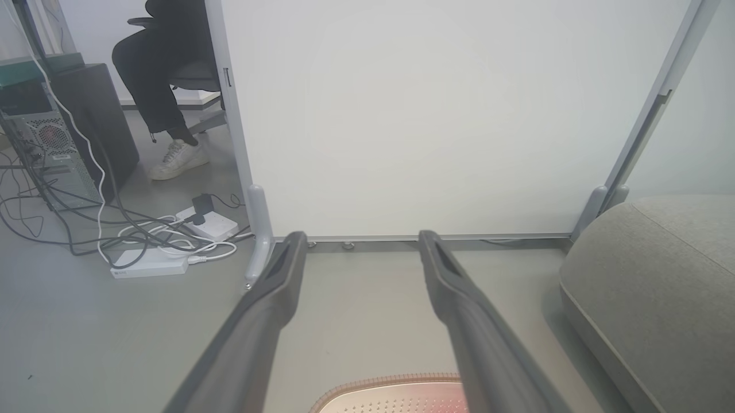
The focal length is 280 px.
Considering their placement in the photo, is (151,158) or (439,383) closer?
(439,383)

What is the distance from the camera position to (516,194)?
0.772 m

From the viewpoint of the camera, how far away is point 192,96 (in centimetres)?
231.8

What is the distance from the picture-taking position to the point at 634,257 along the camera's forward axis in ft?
1.492

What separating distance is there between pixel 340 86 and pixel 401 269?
509mm

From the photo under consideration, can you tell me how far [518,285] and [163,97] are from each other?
59.02 inches

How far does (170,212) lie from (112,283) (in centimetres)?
38.0

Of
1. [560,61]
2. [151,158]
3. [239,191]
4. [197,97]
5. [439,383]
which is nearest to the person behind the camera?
[439,383]

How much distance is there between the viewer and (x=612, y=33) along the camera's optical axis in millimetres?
562

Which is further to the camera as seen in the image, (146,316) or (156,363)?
(146,316)

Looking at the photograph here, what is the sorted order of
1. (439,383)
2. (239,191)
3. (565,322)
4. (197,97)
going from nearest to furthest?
(439,383) < (565,322) < (239,191) < (197,97)

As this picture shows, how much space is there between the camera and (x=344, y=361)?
1.907 feet

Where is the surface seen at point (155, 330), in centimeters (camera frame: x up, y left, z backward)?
(-25.5, 48.7, -62.2)

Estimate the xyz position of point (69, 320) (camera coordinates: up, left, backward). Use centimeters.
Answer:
(-24.4, 71.3, -62.5)

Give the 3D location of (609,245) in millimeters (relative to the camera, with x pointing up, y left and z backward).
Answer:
(-49, -446, -505)

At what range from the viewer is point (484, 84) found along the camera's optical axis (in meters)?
0.605

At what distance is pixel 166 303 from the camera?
0.684 metres

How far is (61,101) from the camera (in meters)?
0.848

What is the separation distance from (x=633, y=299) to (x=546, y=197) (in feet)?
1.291

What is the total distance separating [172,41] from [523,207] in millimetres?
1501

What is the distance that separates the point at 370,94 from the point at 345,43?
10.7 cm

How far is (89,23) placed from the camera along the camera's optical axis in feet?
7.077

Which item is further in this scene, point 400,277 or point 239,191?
point 239,191
